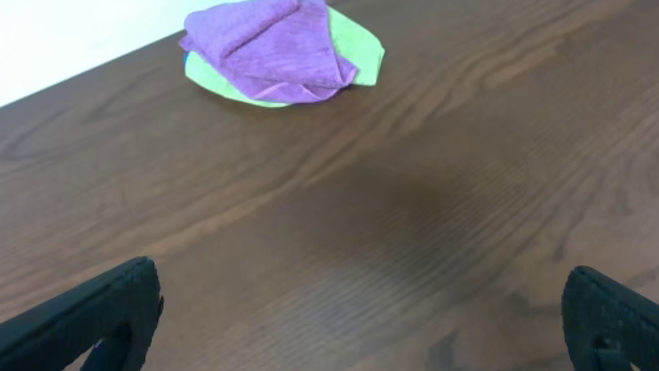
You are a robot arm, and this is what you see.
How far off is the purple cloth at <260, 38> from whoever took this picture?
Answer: around 45.2 cm
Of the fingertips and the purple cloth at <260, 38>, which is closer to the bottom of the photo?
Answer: the fingertips
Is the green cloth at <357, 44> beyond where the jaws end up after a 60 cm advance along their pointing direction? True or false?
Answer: false
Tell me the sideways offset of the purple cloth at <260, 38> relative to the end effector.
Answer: 10.8 cm to the left
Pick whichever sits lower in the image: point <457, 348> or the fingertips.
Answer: point <457, 348>
